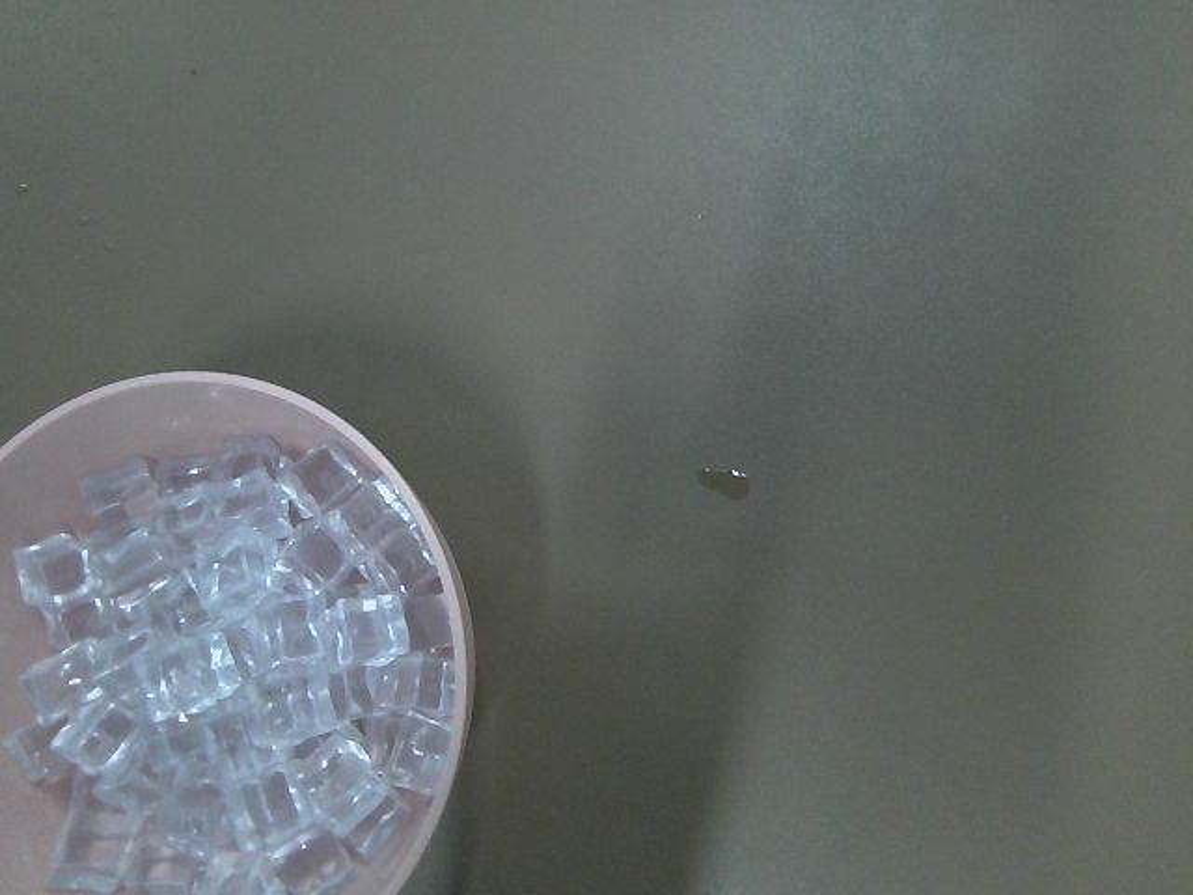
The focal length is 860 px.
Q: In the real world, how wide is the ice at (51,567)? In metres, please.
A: 0.025
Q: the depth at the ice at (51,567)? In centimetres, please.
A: 32.4
